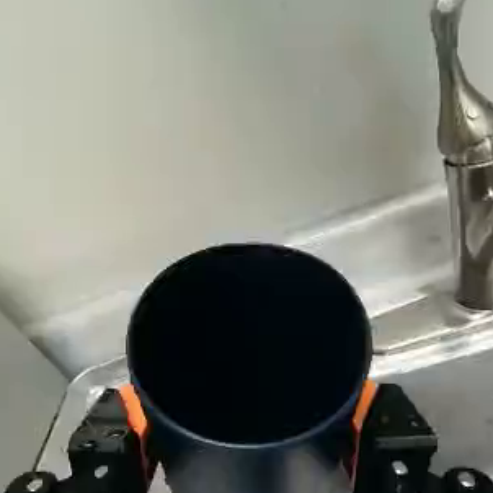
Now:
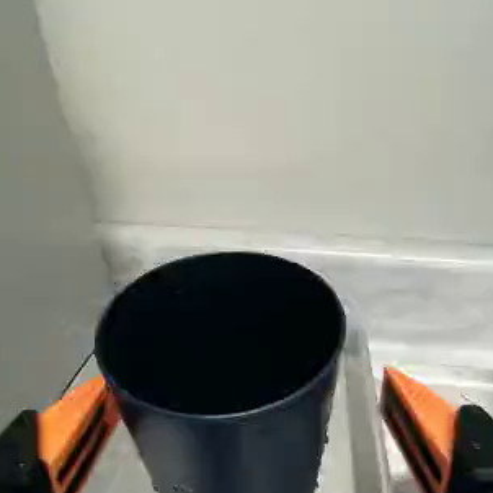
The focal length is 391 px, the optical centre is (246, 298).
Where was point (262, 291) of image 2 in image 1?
moved
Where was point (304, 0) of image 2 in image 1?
[85, 137]
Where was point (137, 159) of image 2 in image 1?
[37, 270]
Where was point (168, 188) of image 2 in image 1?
[67, 280]
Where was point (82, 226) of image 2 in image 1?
[12, 335]
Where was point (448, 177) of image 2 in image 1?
[240, 199]
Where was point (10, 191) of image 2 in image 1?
out of view
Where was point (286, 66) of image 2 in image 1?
[98, 177]
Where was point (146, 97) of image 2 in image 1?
[21, 231]
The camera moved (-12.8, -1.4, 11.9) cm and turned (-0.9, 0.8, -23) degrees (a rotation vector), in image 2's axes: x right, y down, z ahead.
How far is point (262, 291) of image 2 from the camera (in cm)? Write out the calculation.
Same point in image 1: it moved, so can't triangulate
Estimated depth ≈ 17.5 cm
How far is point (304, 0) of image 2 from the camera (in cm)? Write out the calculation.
Same point in image 1: (85, 137)
Lens distortion: small
With the camera's turn undone = (85, 137) rotated by (0.9, -0.8, 23) degrees = (156, 77)
Parallax in x = 156 - 304 = -148 px
Pixels from centre = 156 - 246 = -90 px
Depth = (focal length · move right - pixels from centre · move ahead) / parallax = (391 · (-12.8) - (-90) · 11.9) / (-148) = (-5004.8 - (-1071)) / (-148) = -3933.8 / (-148) = 26.6 cm
